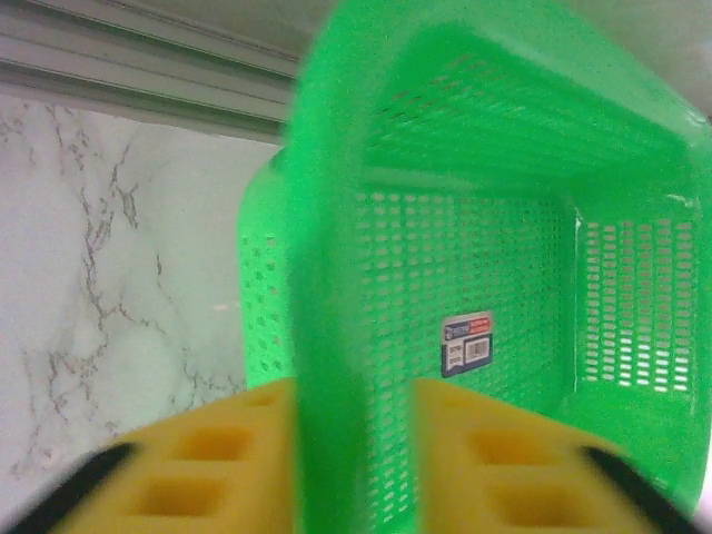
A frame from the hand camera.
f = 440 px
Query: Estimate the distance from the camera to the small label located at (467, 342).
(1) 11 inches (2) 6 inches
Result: (1)
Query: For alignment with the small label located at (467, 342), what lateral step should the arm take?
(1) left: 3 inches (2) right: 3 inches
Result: (2)
